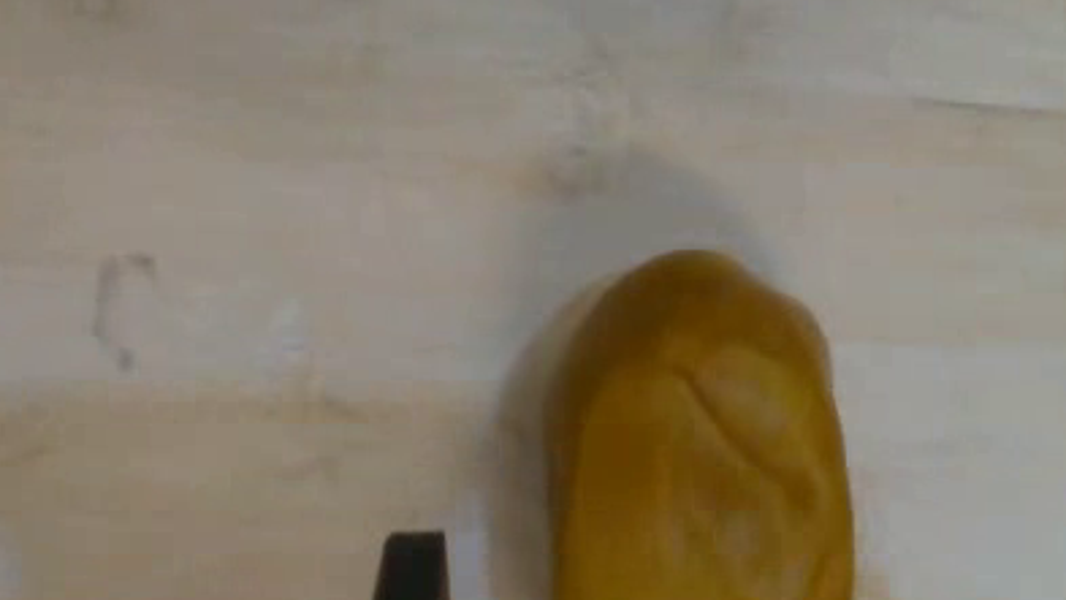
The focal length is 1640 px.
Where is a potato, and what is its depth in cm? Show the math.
Location: (698, 519)
Edges: (550, 530), (853, 525)
Apparent size = √((853 − 550)² + (530 − 525)²) = 303 px
Real size ≈ 5.0 cm
Distance from the camera = focal length × real size ÷ apparent size = 1640 × 5.0 ÷ 303 = 27.1 cm
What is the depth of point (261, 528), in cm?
32.0
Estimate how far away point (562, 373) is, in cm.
29.6
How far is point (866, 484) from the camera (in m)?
0.326
